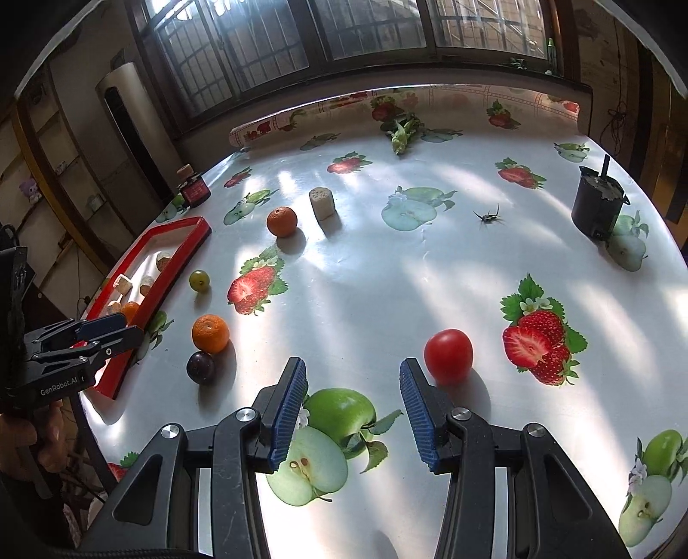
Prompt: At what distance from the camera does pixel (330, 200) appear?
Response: 28.8 cm.

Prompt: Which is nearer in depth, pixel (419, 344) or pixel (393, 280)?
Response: Pixel (419, 344).

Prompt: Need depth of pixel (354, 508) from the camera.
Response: 12.2 cm.

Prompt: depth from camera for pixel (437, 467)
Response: 6.5 cm.

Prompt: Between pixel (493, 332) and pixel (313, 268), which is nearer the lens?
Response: Pixel (493, 332).

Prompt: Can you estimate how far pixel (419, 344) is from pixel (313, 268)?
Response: 12.8 cm.

